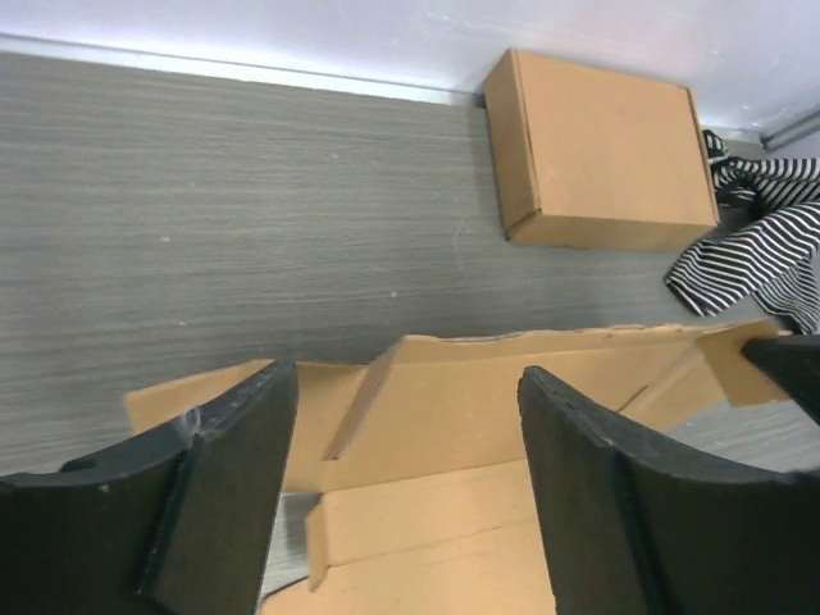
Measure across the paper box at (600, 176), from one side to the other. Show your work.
True size ≈ 19.8 cm
Edges: (598, 246), (604, 70)
Apparent size = √((604 - 598)² + (246 - 70)²) = 176 px
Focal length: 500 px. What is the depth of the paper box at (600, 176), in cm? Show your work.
Depth = focal length · true size / apparent size = 500 · 19.8 / 176 = 56.2 cm
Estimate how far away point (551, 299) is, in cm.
54.7
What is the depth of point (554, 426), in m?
0.110
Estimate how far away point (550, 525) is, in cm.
11.3
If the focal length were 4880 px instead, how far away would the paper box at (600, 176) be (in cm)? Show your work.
Depth = focal length · true size / apparent size = 4880 · 19.8 / 176 = 549.0 cm
